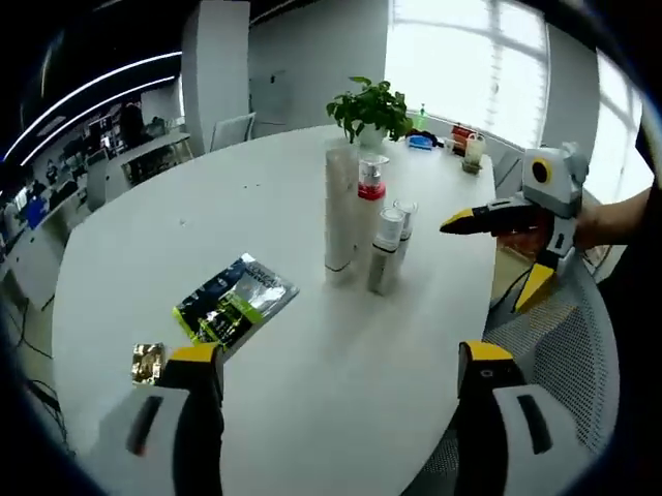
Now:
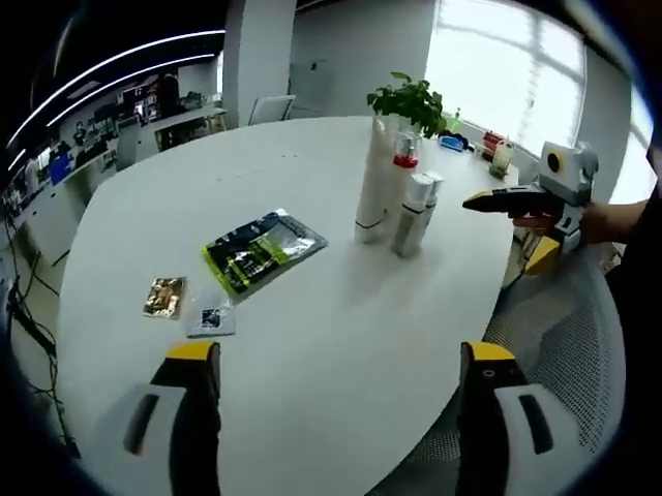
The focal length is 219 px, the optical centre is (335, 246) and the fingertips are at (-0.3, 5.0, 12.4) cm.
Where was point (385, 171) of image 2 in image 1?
[349, 209]
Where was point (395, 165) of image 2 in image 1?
[360, 199]
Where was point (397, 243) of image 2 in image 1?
[373, 282]
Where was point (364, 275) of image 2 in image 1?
[342, 322]
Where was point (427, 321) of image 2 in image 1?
[413, 361]
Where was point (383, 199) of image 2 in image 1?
[351, 236]
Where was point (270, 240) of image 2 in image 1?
[239, 295]
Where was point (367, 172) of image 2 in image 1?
[329, 216]
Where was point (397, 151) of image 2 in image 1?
[361, 180]
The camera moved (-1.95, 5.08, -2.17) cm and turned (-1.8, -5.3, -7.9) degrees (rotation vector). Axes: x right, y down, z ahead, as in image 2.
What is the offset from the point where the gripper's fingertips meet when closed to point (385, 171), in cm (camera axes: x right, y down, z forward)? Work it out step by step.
Same point in image 1: (349, 209)
Lens distortion: too large to triangulate
Depth by eye ≈ 26.4 cm
Right of the camera ≈ 6.4 cm
Down from the camera ≈ -9.8 cm
From the fingertips = (right, down, depth) - fingertips = (6.4, -9.8, 26.4) - (-0.3, 5.0, 12.4) = (6.7, -14.8, 14.0) cm
Between the fingers? no
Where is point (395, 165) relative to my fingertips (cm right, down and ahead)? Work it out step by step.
Same point in image 1: (360, 199)
Lens distortion: too large to triangulate
Depth by eye ≈ 27.9 cm
Right of the camera ≈ 8.3 cm
Down from the camera ≈ -11.2 cm
From the fingertips = (right, down, depth) - fingertips = (8.3, -11.2, 27.9) - (-0.3, 5.0, 12.4) = (8.6, -16.2, 15.5) cm
Between the fingers? no
